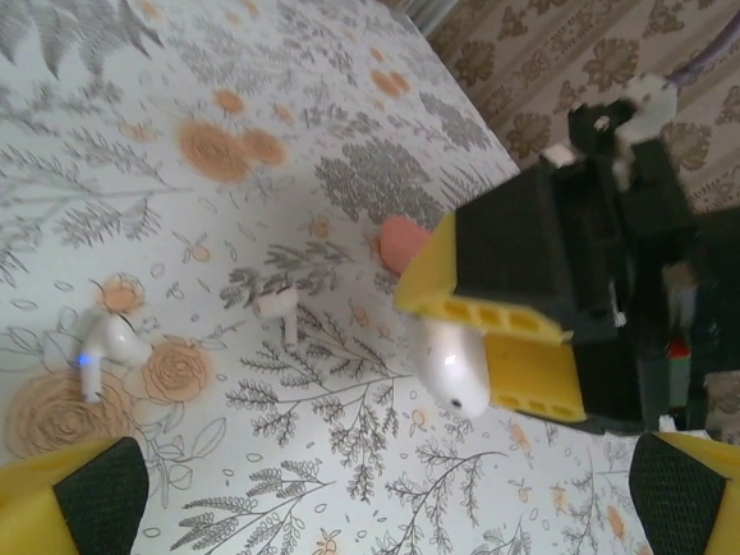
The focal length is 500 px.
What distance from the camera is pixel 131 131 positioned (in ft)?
0.857

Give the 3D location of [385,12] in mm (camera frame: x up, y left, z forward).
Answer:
(355, -21, 661)

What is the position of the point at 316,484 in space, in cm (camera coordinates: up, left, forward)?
(-9.1, 2.4, 21.9)

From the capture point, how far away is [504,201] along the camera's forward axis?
6.67 inches

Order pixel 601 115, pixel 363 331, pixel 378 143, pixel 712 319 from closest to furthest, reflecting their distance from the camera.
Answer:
pixel 712 319 → pixel 601 115 → pixel 363 331 → pixel 378 143

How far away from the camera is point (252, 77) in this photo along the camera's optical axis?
364mm

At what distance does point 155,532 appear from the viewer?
0.557ft

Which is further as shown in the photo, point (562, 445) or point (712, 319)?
point (562, 445)

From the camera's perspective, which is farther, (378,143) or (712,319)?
(378,143)

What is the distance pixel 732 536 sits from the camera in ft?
0.221

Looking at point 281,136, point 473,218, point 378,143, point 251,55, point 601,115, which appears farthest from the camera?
point 378,143

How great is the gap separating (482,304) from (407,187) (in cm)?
28.3

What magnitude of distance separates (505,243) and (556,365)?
8.3 centimetres

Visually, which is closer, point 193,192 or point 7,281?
point 7,281

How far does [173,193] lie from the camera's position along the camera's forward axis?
0.843 feet

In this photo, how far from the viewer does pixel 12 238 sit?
0.193m

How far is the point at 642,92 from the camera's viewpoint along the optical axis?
0.681ft

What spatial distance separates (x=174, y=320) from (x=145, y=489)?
0.130m

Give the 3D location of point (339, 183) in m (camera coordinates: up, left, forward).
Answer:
(0.068, 0.022, 0.362)

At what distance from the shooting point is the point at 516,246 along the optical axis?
156 millimetres

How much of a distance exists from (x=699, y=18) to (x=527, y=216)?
0.606 m

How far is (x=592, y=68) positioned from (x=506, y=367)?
1.917ft

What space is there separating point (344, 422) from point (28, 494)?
18.3 centimetres
